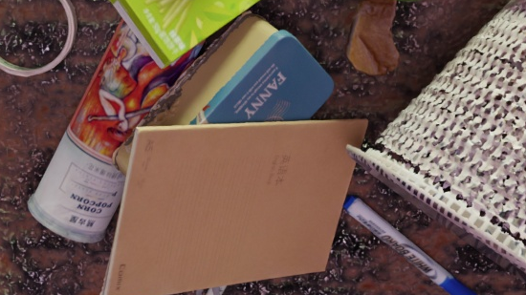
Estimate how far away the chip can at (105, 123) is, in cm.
71.8
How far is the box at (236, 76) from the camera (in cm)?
69.0
